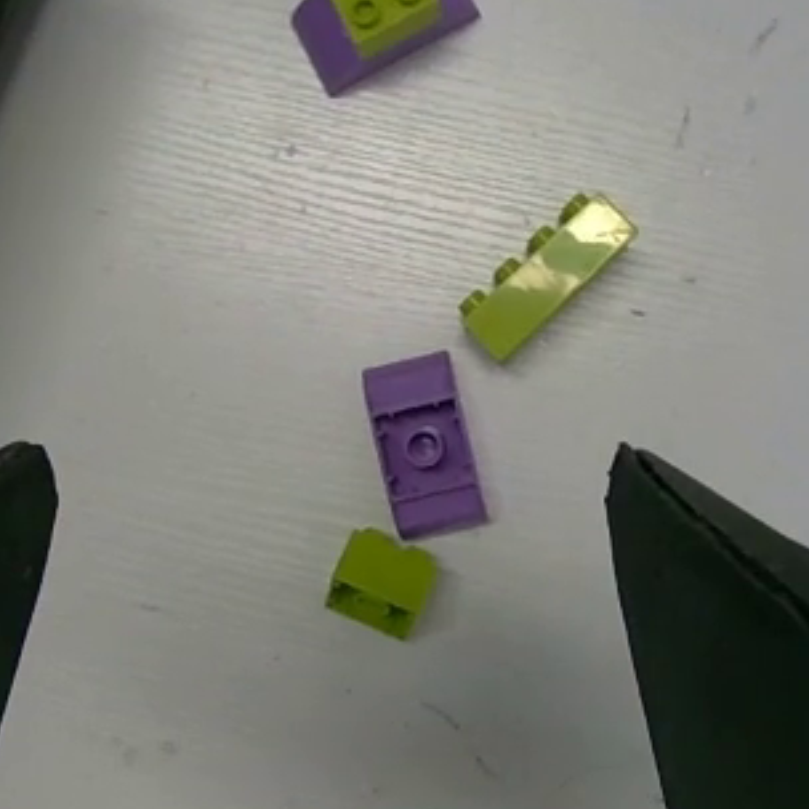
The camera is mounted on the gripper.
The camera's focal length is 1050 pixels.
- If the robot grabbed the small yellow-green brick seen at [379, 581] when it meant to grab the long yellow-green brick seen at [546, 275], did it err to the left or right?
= left
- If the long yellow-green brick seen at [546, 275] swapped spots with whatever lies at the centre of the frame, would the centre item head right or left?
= right
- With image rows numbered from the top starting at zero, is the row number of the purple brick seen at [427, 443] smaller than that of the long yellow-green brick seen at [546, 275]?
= no
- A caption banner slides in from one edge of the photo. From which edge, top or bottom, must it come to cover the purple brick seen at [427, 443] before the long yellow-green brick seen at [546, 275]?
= bottom
